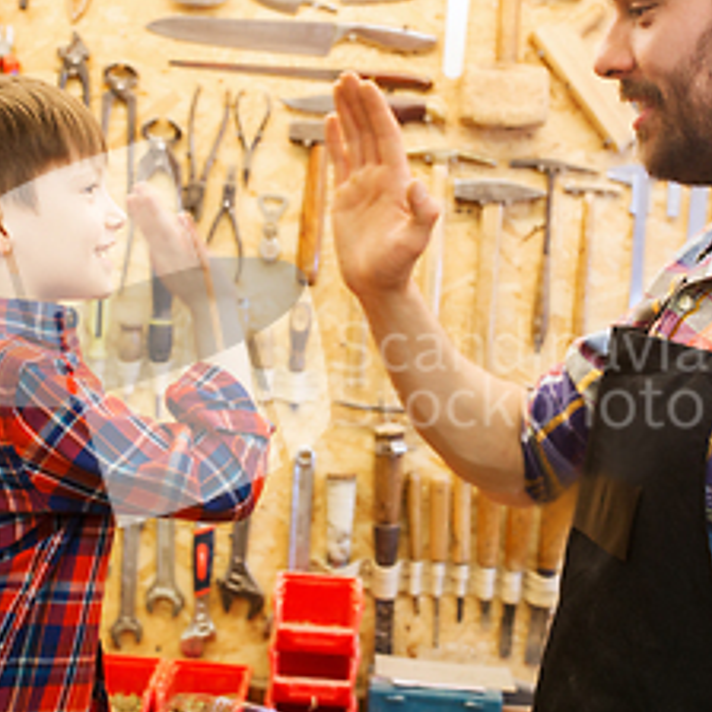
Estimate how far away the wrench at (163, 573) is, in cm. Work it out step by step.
Edges: (165, 518), (153, 611)
Physical size across the line of sight ≈ 28.1 cm
Size in pixels = √((165 - 153)² + (611 - 518)²) = 94 px
Focal length ≈ 990 px
Distance from the camera = focal length × physical size / size in pixels = 990 × 28.1 / 94 = 295.9 cm
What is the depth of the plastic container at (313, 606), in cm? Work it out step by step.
Edges: (274, 602), (363, 602)
Physical size across the line of sight ≈ 25.9 cm
Size in pixels = 363 - 274 = 89 px
Distance from the camera = focal length × physical size / size in pixels = 990 × 25.9 / 89 = 288.1 cm
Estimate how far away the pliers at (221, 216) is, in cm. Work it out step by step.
Edges: (228, 169), (239, 279)
Physical size across the line of sight ≈ 32.9 cm
Size in pixels = √((239 - 228)² + (279 - 169)²) = 111 px
Distance from the camera = focal length × physical size / size in pixels = 990 × 32.9 / 111 = 293.4 cm
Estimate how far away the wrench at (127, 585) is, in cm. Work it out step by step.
Edges: (135, 521), (135, 642)
Physical size across the line of sight ≈ 36.2 cm
Size in pixels = 642 - 521 = 121 px
Distance from the camera = focal length × physical size / size in pixels = 990 × 36.2 / 121 = 296.2 cm
